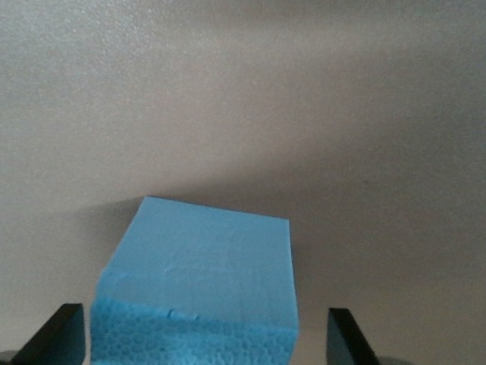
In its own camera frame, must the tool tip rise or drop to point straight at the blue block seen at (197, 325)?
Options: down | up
up
